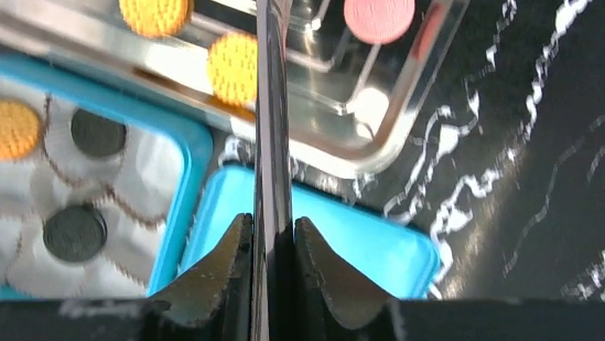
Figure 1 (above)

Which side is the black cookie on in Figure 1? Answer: left
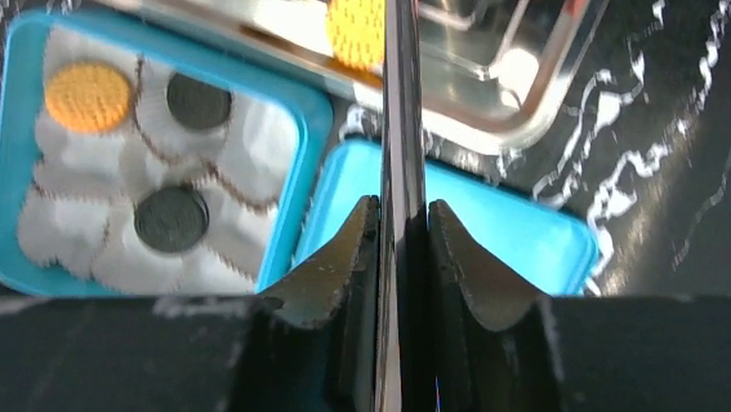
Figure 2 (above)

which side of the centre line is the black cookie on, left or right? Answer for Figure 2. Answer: left
